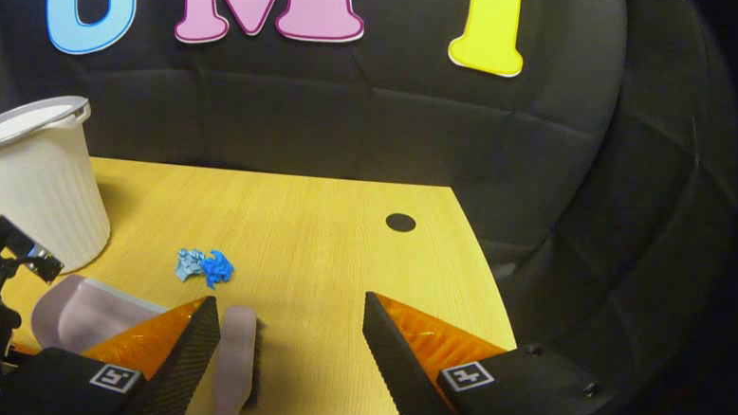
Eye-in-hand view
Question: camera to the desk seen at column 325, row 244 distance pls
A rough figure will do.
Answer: about 0.42 metres

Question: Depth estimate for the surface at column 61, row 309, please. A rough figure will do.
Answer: about 0.19 metres

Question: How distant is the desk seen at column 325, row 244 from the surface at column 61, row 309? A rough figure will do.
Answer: about 0.37 metres

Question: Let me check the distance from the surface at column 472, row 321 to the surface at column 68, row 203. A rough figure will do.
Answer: about 0.52 metres

